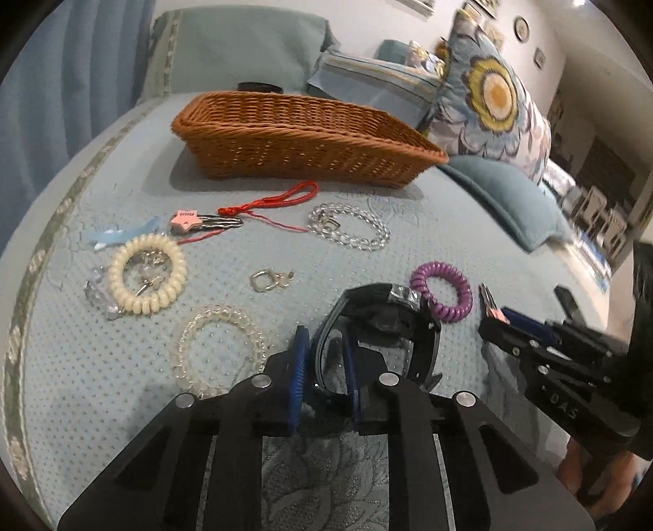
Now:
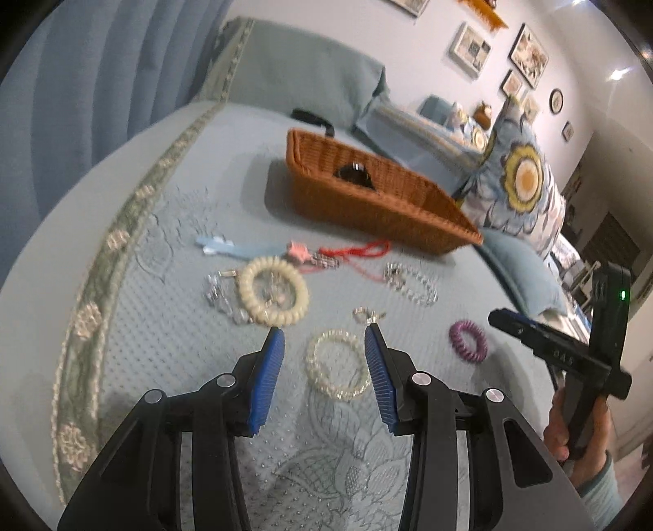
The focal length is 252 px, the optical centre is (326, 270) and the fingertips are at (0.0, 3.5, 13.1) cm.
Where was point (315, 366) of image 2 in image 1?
[185, 359]
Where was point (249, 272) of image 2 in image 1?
[117, 257]
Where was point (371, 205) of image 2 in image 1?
[283, 143]
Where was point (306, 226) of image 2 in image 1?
[212, 189]
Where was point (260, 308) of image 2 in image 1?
[124, 296]
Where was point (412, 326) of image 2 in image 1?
[345, 282]
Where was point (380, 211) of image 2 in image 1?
[296, 147]
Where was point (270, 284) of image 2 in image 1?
[144, 266]
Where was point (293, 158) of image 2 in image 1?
[179, 120]
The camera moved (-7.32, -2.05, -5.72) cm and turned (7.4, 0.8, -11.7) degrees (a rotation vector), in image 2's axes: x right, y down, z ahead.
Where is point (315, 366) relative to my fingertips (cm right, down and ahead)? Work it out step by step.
Same point in image 1: (185, 359)
Lens distortion: too large to triangulate
Estimated depth ≈ 15.7 cm
Right of the camera ≈ -0.7 cm
Down from the camera ≈ 6.4 cm
Offset = (right, down, depth) - fingertips = (-0.7, 6.4, 15.7) - (0.0, 3.5, 13.1) = (-0.7, 2.9, 2.6) cm
Between the fingers? no
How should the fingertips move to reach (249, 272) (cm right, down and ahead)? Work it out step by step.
Same point in image 1: (117, 257)
Lens distortion: too large to triangulate
Estimated depth ≈ 17.4 cm
Right of the camera ≈ -5.5 cm
Down from the camera ≈ 0.2 cm
Offset = (right, down, depth) - fingertips = (-5.5, 0.2, 17.4) - (0.0, 3.5, 13.1) = (-5.5, -3.3, 4.3) cm
Between the fingers? no
